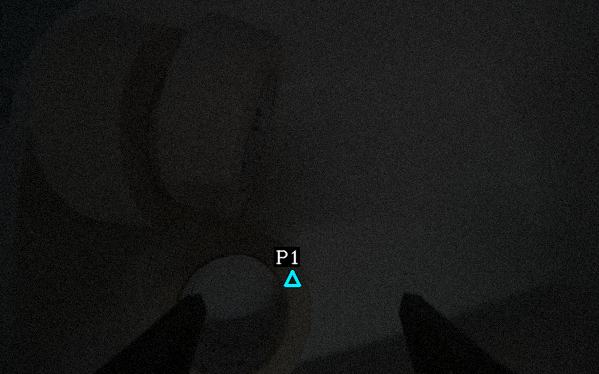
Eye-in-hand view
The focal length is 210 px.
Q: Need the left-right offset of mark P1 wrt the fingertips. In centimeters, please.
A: 0.5 left
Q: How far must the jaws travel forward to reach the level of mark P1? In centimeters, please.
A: 5.2
